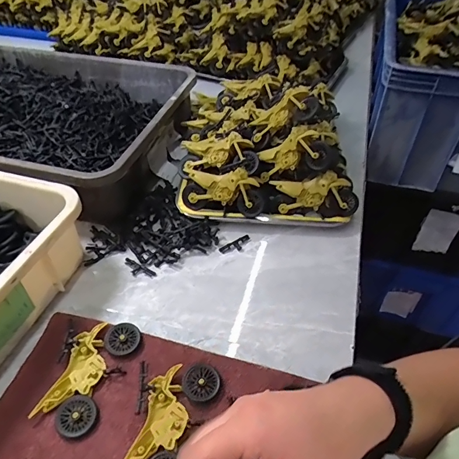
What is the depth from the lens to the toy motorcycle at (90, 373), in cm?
39.2
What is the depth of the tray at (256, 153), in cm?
61.5
